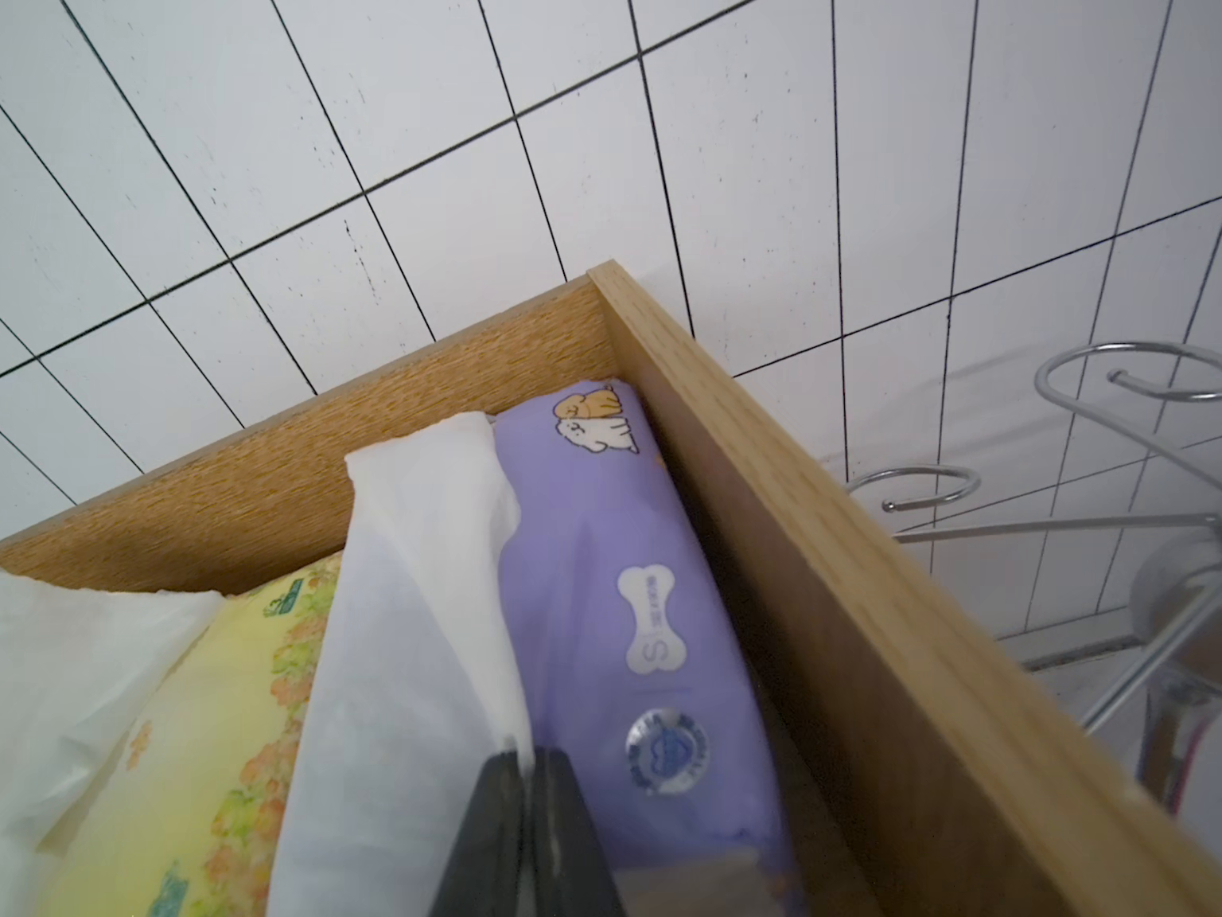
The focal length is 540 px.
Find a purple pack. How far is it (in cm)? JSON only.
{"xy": [640, 698], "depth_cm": 9.4}
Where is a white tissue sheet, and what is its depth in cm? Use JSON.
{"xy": [30, 668], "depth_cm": 16.6}
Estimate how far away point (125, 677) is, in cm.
16.5
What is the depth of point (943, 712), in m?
0.057
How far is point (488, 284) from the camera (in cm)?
29.0
